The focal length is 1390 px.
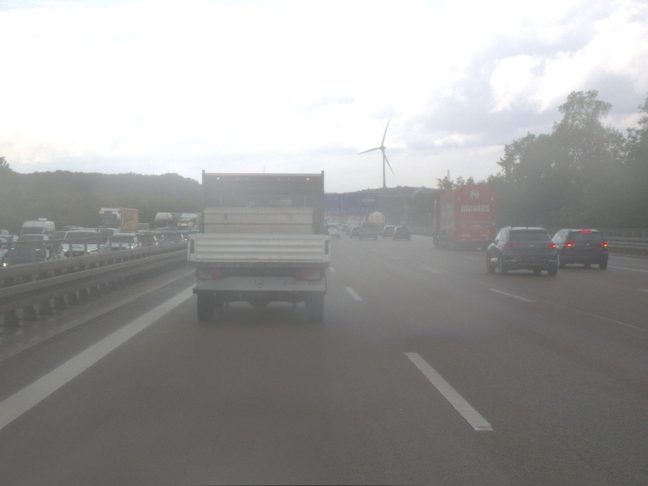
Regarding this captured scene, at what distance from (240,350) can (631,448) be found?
784 cm

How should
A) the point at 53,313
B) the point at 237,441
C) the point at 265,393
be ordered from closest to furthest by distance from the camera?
the point at 237,441
the point at 265,393
the point at 53,313

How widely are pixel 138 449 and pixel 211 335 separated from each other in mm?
9602

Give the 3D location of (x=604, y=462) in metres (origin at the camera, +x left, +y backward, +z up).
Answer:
(-1.83, -9.10, -1.43)

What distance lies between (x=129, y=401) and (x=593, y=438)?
13.3ft

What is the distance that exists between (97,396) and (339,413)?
2.28 metres

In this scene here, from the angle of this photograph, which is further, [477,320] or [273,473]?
[477,320]

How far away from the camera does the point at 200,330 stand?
1908cm

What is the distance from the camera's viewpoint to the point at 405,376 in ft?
45.9

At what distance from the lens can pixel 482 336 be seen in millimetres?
19406

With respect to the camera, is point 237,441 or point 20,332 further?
point 20,332

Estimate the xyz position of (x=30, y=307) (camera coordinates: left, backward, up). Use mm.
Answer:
(3795, -17875, -832)

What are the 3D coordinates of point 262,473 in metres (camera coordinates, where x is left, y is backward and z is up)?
(0.38, -8.52, -1.40)

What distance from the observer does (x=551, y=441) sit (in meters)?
9.82

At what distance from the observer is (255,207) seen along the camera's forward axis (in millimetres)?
21309

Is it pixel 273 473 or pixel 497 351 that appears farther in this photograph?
pixel 497 351

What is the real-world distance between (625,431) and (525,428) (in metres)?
0.75

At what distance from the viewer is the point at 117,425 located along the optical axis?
1034cm

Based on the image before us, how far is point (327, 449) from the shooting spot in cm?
954

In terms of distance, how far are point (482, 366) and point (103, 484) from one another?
25.3 feet

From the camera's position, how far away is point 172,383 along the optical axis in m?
13.3

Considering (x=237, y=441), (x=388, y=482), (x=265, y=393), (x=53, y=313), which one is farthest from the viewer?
(x=53, y=313)

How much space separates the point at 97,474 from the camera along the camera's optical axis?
8.51m
